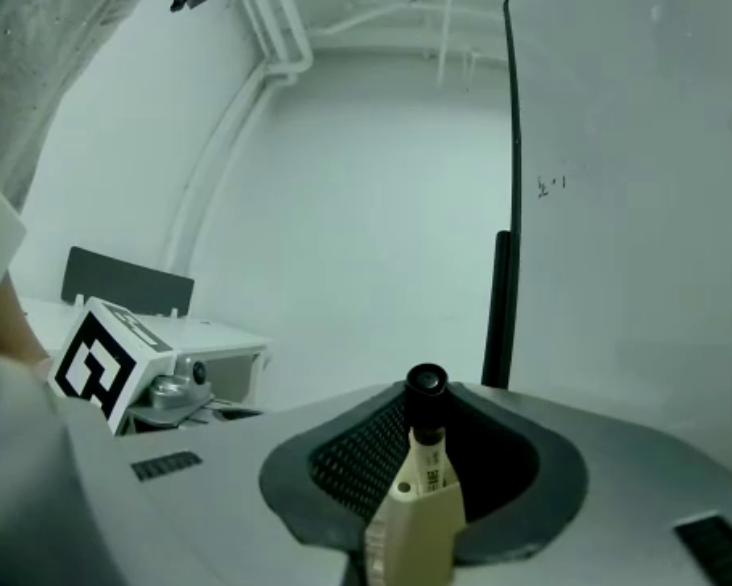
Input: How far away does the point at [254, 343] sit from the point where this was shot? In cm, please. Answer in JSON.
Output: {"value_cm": 145.5}
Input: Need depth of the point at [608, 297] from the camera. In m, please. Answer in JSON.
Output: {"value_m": 0.092}
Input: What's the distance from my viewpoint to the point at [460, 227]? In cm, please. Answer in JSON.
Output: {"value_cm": 145.5}
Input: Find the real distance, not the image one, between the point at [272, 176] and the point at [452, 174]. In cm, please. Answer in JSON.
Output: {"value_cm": 139.4}
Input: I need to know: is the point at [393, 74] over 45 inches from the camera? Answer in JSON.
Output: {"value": true}
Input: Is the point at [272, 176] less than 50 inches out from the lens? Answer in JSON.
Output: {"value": false}
